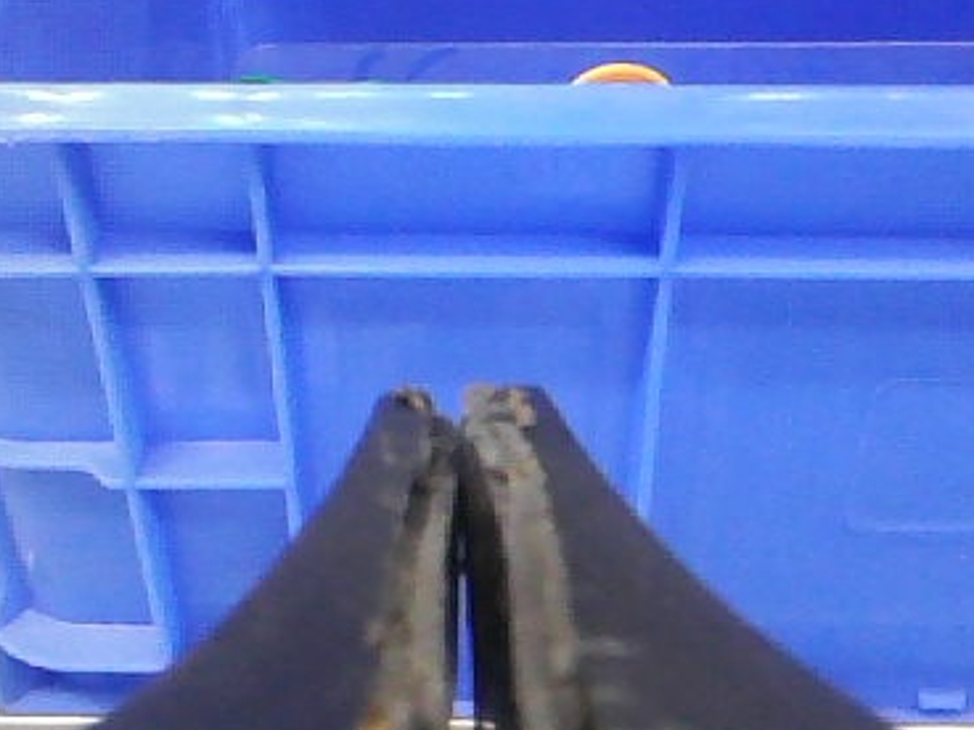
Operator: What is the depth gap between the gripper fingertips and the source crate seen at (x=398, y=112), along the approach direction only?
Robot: The forward offset of the source crate seen at (x=398, y=112) from the gripper's fingertips along the approach axis is 8.7 cm.
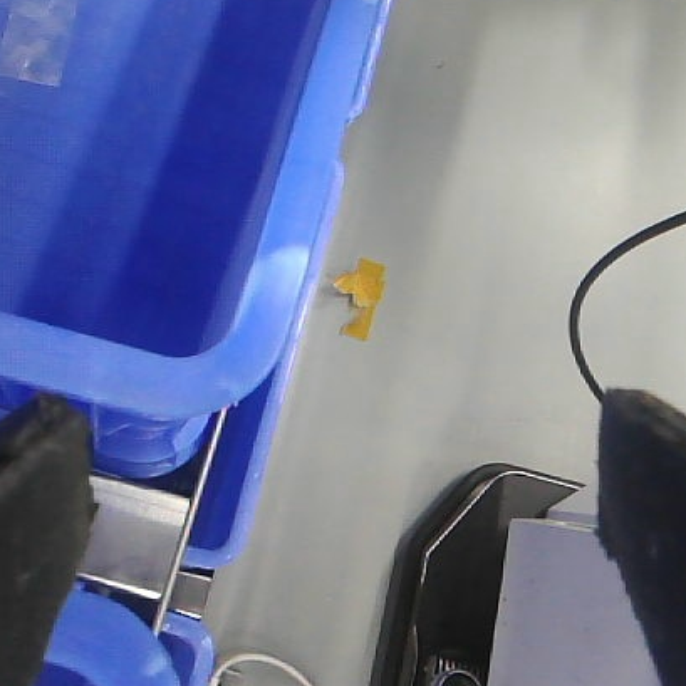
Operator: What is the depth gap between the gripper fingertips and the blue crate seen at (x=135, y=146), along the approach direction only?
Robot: The forward offset of the blue crate seen at (x=135, y=146) from the gripper's fingertips along the approach axis is 30.2 cm.
